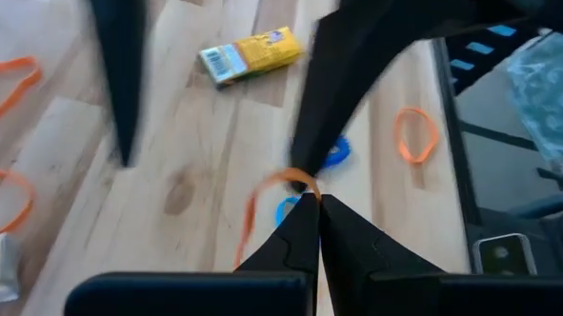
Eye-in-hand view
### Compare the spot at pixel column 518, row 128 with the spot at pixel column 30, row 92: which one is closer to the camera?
The spot at pixel column 30, row 92

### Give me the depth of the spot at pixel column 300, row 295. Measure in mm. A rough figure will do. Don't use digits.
Thirty-five millimetres

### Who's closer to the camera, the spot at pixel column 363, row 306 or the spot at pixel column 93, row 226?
The spot at pixel column 363, row 306

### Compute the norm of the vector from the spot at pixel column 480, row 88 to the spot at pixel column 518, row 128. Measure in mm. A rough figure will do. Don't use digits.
Three hundred twenty millimetres

